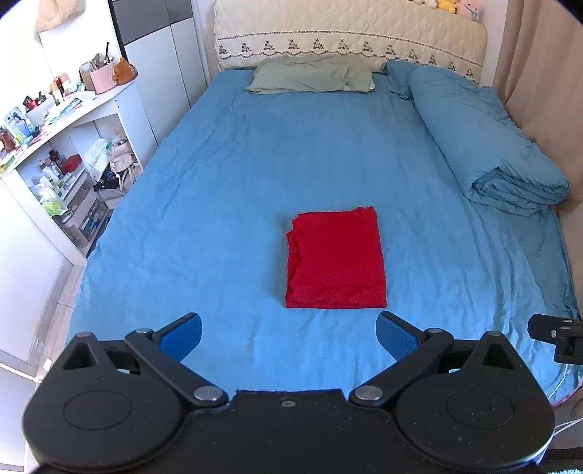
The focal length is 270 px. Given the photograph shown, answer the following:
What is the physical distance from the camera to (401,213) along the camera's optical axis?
71.6 centimetres

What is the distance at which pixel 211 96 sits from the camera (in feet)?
3.934

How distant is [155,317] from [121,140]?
945mm

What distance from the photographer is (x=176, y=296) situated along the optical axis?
60.2cm

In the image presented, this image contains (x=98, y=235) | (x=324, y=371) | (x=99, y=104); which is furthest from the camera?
(x=98, y=235)

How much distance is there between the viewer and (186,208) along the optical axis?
30.20 inches

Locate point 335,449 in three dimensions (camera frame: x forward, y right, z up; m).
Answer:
(0.043, 0.009, -0.039)

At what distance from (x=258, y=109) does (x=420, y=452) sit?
1287 millimetres

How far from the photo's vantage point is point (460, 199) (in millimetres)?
731

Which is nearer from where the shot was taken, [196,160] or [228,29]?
[196,160]

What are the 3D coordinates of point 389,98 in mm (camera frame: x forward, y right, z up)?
(1163, 508, 792)

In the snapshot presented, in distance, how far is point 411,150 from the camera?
89.0 centimetres

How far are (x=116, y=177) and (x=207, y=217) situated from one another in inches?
30.68

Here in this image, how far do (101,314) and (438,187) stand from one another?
1.053 m

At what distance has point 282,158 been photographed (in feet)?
2.886

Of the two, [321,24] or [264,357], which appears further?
[321,24]

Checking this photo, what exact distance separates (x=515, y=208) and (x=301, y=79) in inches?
45.18

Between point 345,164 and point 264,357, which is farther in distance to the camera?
point 345,164

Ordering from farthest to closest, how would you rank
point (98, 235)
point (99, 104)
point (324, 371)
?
point (98, 235) > point (99, 104) > point (324, 371)

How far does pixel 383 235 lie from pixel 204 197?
0.534m

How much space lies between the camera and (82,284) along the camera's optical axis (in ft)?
1.968

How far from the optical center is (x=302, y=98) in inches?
45.80

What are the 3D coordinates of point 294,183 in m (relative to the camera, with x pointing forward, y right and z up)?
(0.806, 0.014, 0.213)
